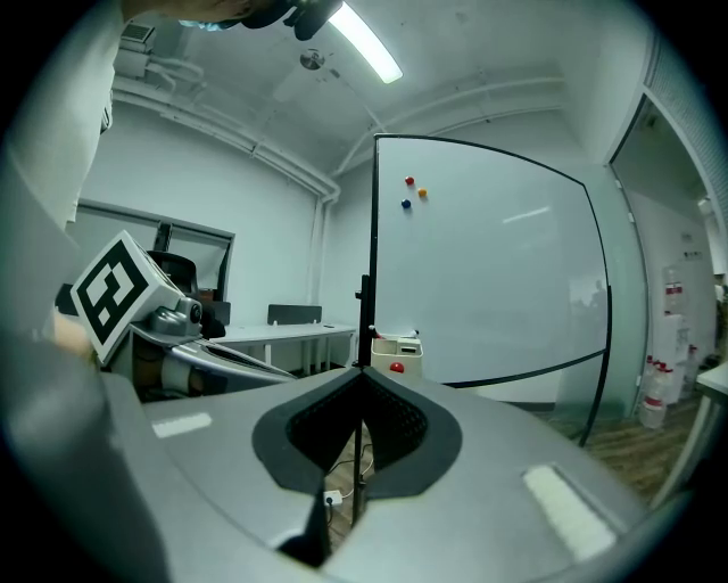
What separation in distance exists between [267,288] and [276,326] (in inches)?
18.90

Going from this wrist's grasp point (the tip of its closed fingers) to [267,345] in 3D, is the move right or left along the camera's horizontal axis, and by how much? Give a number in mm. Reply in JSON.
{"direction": "left", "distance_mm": 852}

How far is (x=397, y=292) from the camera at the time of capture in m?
0.48

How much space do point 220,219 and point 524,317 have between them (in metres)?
2.53

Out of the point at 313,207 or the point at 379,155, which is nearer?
the point at 379,155

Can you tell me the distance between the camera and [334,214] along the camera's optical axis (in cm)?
262.5

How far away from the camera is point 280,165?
1746mm

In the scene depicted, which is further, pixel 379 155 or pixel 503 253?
pixel 379 155

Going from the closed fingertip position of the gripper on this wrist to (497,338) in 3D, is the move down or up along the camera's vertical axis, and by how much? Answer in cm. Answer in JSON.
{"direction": "down", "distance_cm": 11.1}

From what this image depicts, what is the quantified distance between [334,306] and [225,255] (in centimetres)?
156.9

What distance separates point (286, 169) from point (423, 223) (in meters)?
2.18

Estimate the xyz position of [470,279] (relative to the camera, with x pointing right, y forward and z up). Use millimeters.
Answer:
(314, 471, 19)

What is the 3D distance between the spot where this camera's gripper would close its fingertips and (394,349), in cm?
33.7

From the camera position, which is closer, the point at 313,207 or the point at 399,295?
the point at 399,295

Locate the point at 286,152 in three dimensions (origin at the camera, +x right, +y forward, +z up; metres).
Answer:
(-0.979, 1.686, 1.642)

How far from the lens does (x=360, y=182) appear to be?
242.0 cm

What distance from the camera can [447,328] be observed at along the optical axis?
1.507 feet

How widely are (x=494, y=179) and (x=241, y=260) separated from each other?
227.1cm

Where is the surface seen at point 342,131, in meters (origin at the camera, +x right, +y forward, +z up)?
(-0.322, 1.929, 2.168)

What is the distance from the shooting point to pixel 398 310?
1.568ft

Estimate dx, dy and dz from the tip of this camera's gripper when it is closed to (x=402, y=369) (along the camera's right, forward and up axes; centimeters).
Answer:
(8.5, 24.0, -12.8)

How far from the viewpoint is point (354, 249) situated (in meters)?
2.37

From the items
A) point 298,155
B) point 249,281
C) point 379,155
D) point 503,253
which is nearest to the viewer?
point 503,253

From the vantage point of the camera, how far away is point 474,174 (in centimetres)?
51.0

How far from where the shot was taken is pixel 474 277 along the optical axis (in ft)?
1.54

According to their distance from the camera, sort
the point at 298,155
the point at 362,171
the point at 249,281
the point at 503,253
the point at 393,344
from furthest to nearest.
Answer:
1. the point at 362,171
2. the point at 298,155
3. the point at 249,281
4. the point at 503,253
5. the point at 393,344

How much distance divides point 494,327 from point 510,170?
2.099 feet
